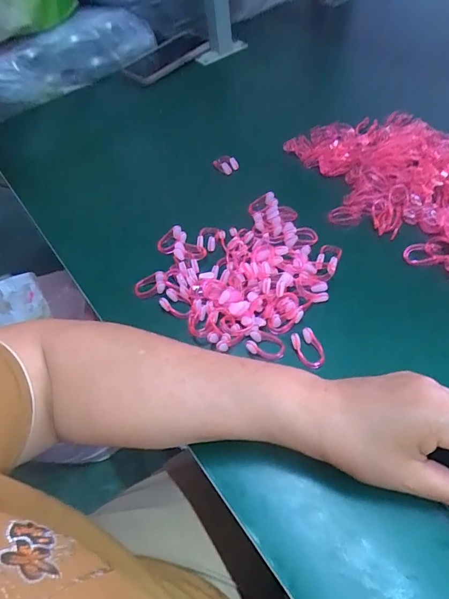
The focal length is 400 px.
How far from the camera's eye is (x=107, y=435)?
30.4 centimetres

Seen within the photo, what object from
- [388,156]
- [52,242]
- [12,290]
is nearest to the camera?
[388,156]

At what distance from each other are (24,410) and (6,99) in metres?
0.611

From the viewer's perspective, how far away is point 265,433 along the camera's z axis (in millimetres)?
281

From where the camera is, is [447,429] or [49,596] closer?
[49,596]

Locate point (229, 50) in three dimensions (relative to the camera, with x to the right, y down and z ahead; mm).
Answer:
(10, -535, 863)

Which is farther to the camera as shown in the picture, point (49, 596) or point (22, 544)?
point (22, 544)

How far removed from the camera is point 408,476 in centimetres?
25.3

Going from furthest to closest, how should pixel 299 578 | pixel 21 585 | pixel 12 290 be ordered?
pixel 12 290 > pixel 299 578 > pixel 21 585

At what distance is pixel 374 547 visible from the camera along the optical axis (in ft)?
0.898

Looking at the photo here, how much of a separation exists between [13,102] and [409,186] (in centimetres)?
63.6

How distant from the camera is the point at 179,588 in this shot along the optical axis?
29.0 centimetres

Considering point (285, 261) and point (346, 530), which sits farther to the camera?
point (285, 261)

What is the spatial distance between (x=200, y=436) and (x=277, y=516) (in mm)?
79

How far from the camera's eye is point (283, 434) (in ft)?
0.907

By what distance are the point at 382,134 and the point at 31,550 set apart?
1.922 feet

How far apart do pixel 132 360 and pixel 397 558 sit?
0.226 m

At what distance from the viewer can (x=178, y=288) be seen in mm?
411

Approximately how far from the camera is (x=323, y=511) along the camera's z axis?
29.2 cm

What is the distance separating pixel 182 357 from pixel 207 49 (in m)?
0.819

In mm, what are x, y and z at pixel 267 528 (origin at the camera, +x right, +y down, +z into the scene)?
(31, 163, 287)

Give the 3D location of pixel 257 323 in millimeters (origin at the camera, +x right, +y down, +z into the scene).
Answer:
(31, 22, 375)

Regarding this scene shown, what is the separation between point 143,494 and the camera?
437mm
